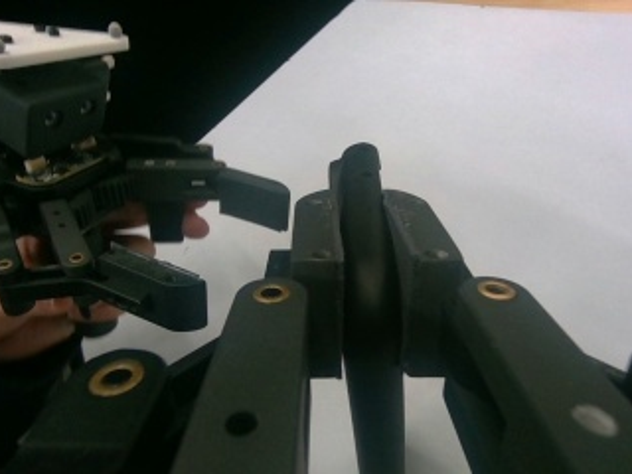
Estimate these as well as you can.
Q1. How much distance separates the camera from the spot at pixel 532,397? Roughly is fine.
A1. Around 51 mm

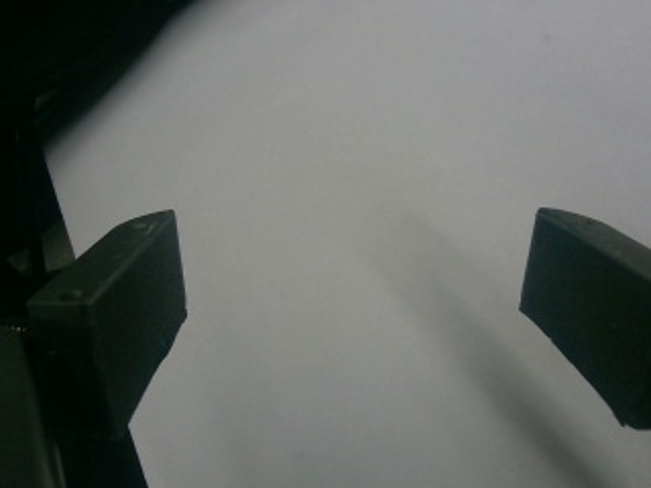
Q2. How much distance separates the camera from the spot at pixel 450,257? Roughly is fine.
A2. Around 163 mm

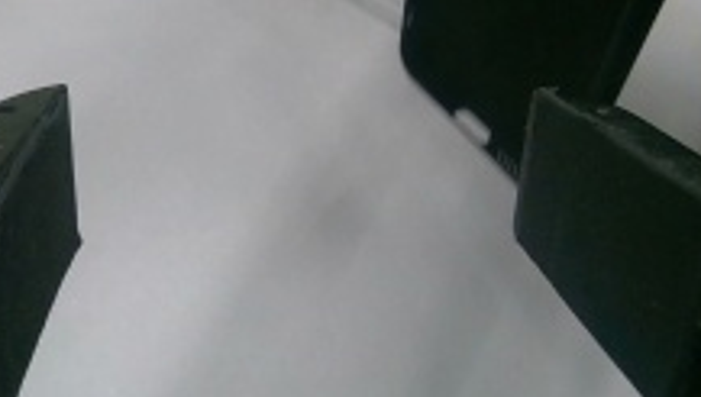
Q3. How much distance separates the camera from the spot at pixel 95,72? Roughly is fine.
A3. Around 258 mm

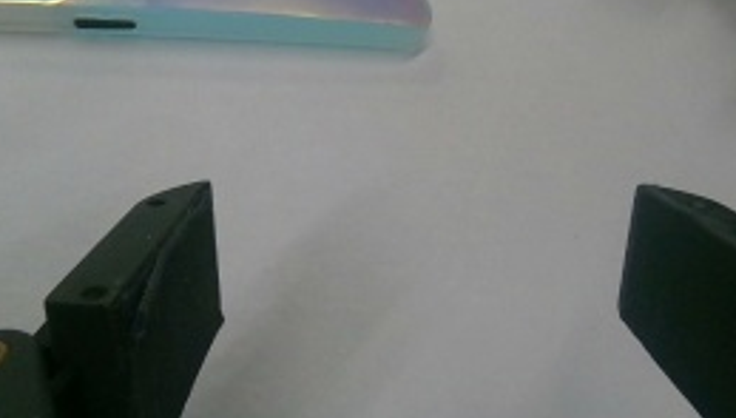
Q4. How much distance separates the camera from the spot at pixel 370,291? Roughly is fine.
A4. Around 160 mm

